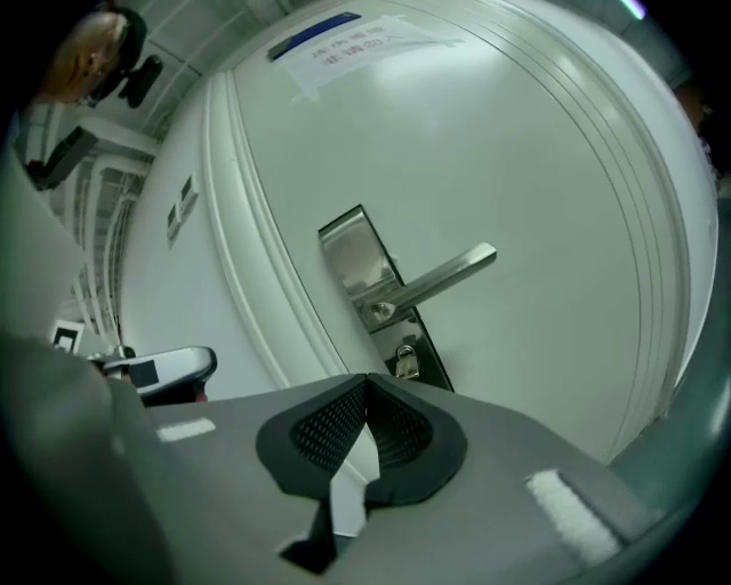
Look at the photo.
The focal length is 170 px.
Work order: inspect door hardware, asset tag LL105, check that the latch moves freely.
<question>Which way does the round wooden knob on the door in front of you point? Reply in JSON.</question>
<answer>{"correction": "The door has a straight metal lever, not a round wooden knob", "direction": "it points to the right and slightly upward in the view"}</answer>
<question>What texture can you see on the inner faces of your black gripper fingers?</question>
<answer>They have a fine grid of small raised or dimpled marks.</answer>
<question>How far off is the lever handle @ x=442, y=279 from whoever took this picture?</question>
<answer>145 millimetres</answer>
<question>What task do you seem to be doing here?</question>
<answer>Opening or closing a door</answer>
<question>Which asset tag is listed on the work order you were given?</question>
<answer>The asset tag listed is LL105.</answer>
